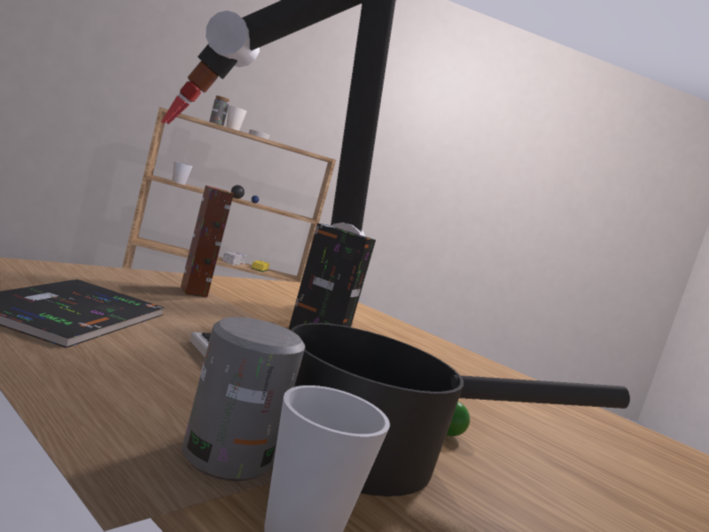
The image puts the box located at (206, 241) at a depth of 35.9 in.
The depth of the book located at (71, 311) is 25.5 in.
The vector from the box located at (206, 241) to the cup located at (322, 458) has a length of 25.2 in.
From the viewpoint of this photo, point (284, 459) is 13.7 in away.
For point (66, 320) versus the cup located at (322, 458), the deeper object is point (66, 320).
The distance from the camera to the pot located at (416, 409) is 17.6 in.
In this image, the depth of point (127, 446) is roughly 16.6 in.
